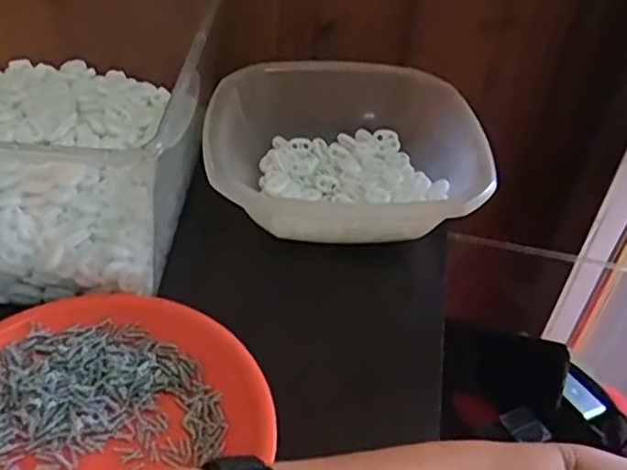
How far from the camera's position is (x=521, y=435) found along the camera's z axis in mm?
649

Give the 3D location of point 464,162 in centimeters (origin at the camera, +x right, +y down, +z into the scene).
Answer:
(11.7, -5.6, 50.3)

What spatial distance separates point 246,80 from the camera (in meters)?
0.539

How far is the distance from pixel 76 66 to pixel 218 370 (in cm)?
34.2

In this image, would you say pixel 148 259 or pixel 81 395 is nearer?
pixel 81 395

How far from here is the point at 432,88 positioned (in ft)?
1.791

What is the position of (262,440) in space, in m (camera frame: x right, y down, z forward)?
(-0.028, 0.111, 0.351)

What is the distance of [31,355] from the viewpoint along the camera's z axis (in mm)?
384

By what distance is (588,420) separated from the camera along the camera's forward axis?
0.670 meters

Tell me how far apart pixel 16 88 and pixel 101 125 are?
3.35 inches

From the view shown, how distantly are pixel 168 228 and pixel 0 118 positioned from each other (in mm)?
160

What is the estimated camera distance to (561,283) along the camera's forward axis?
2.534 feet

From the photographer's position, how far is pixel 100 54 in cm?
71.6

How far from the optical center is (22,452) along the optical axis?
35.2 centimetres

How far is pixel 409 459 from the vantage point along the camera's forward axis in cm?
29.2

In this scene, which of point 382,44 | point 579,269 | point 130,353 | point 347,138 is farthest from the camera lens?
point 579,269

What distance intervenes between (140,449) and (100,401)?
0.038 meters

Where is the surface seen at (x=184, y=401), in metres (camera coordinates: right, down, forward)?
(-0.076, 0.098, 0.381)

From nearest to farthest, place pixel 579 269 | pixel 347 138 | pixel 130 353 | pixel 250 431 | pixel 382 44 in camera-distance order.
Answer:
pixel 250 431 < pixel 130 353 < pixel 347 138 < pixel 382 44 < pixel 579 269

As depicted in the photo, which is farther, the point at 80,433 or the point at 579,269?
the point at 579,269

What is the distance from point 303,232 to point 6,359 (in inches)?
8.44

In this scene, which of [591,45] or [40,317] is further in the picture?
[591,45]

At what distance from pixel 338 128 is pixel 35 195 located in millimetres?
253
